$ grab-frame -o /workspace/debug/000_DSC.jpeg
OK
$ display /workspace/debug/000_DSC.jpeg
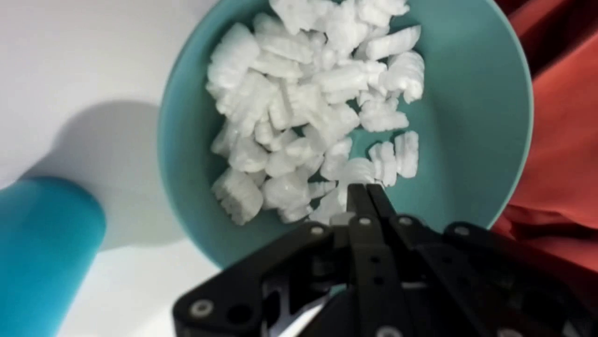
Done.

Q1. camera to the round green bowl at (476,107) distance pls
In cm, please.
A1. ~18 centimeters

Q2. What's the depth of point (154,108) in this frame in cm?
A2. ~20 centimeters

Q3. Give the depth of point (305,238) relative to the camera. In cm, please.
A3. ~11 centimeters

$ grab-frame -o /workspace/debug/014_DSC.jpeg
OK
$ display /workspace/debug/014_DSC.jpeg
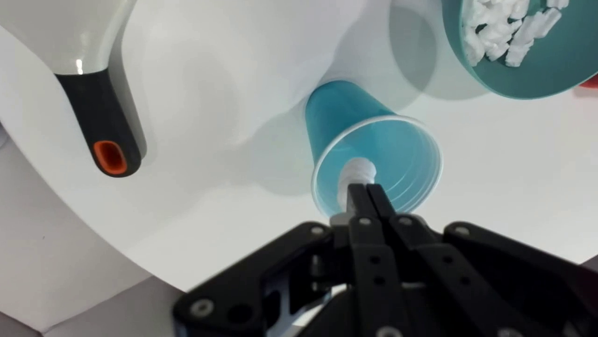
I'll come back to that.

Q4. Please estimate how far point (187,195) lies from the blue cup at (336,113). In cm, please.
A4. ~19 centimeters

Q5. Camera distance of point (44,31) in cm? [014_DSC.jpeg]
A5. ~23 centimeters

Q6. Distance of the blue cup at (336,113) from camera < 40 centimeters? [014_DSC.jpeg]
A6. Yep

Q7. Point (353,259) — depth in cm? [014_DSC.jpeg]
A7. ~10 centimeters

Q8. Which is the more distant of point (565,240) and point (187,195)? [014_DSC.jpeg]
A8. Point (565,240)

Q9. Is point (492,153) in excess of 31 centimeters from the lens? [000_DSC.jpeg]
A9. Nope

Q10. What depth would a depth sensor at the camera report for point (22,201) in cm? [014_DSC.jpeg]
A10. ~72 centimeters

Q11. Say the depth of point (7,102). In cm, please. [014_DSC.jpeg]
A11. ~27 centimeters

